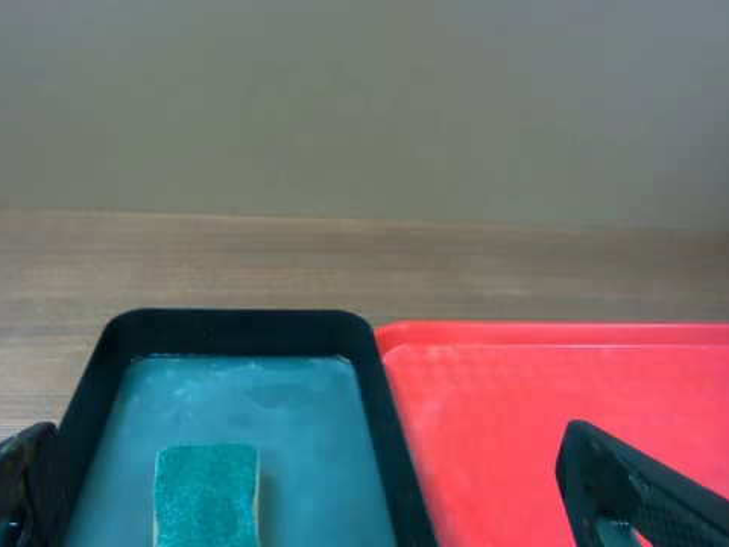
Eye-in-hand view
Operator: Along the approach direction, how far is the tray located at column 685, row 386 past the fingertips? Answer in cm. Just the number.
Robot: 23.1
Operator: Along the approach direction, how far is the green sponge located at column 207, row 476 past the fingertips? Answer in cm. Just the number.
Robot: 10.8
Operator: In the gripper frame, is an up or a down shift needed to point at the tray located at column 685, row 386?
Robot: down
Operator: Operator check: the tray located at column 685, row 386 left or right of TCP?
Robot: right
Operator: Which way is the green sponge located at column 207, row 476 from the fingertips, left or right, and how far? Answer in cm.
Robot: left 5.3
